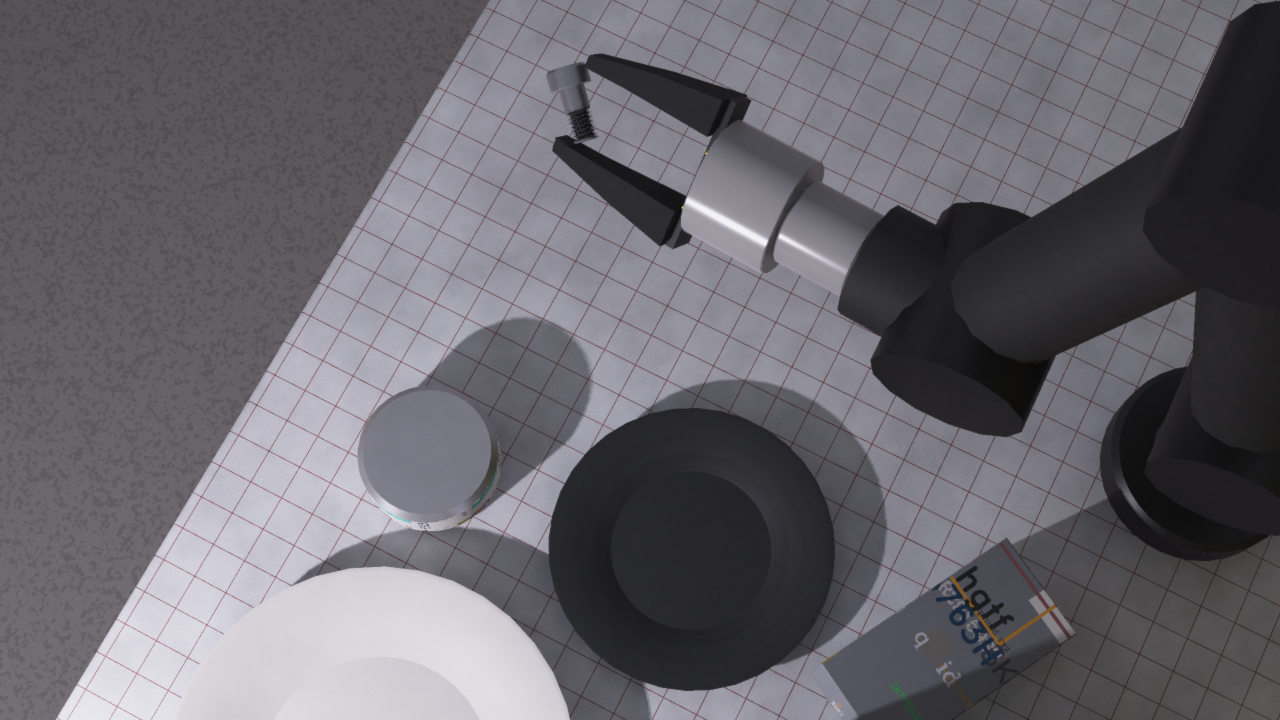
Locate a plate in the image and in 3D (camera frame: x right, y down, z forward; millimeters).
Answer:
(691, 549), at (31, 115, 1094)

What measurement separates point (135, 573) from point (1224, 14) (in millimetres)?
1164

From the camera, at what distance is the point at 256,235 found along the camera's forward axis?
74.92 inches

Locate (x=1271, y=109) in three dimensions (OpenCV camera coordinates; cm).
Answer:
(24.9, -9.9, 70.8)

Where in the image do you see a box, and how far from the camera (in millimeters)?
(948, 644), 1025 millimeters

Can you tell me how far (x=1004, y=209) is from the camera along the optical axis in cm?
95.0

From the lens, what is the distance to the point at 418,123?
3.872ft

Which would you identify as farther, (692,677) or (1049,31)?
(1049,31)

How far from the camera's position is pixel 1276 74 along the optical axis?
0.714 metres

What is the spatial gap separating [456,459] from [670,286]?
182 mm

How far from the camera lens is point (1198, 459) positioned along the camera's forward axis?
961 mm

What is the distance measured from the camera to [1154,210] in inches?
28.88

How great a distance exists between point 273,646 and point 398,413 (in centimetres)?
15.6

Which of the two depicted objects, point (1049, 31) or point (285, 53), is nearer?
point (1049, 31)

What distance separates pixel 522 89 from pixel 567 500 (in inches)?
11.14

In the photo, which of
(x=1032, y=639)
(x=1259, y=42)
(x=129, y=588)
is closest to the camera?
(x=1259, y=42)

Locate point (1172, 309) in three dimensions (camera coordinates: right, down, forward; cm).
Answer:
(33.9, -3.2, 114.4)

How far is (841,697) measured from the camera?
3.355 feet

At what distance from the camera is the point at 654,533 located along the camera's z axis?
1.097m
